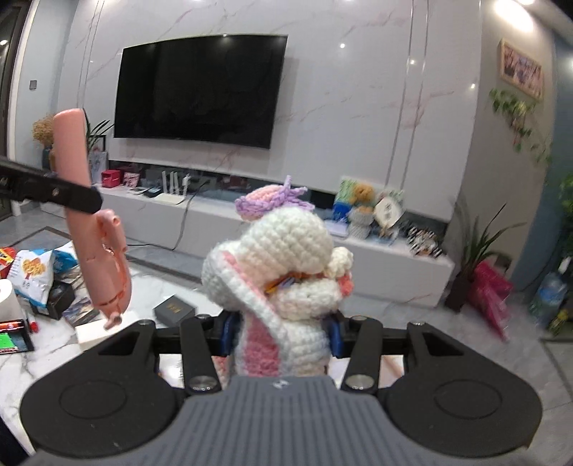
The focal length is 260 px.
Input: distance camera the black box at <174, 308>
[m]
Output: 0.56
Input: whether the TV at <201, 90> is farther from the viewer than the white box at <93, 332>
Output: yes
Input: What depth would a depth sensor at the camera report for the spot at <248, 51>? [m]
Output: 1.23
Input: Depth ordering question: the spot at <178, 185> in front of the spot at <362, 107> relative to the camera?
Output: no
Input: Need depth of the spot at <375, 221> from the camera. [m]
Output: 1.48
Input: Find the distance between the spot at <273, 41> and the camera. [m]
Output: 1.18
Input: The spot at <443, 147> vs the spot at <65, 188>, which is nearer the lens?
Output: spot at <65, 188>
